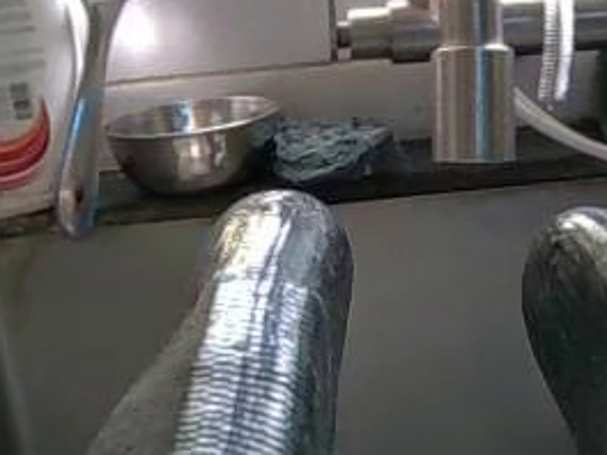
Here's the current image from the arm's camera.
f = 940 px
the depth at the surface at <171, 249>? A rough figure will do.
I'd say 45 centimeters.
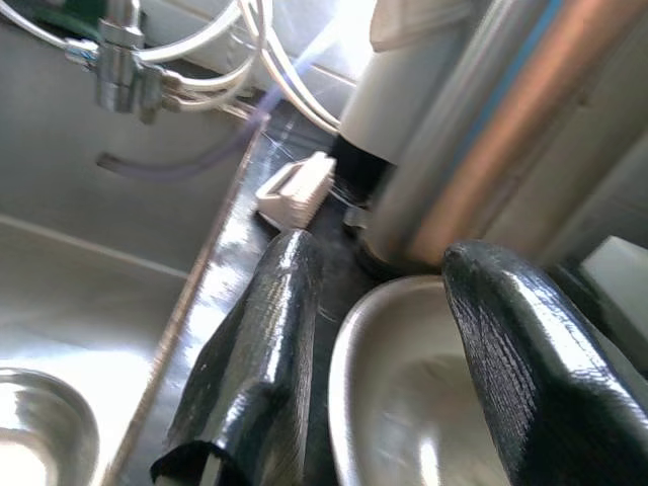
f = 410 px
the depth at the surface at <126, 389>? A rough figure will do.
I'd say 38 centimeters.
